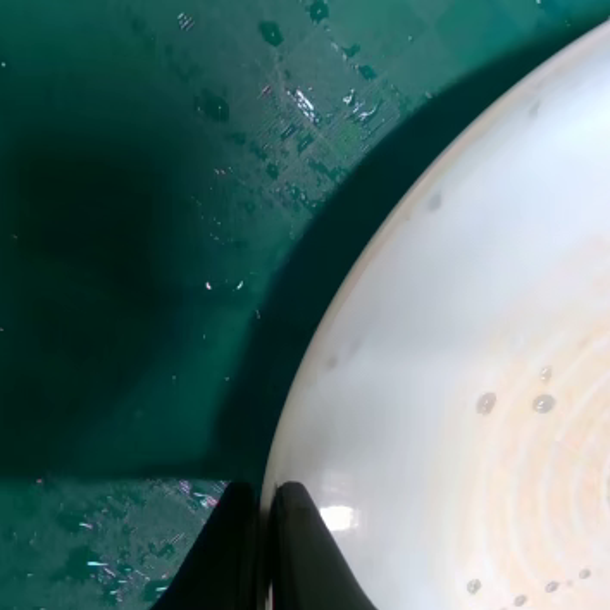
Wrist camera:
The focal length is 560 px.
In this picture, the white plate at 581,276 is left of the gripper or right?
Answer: right
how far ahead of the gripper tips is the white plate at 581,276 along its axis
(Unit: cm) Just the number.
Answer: 3
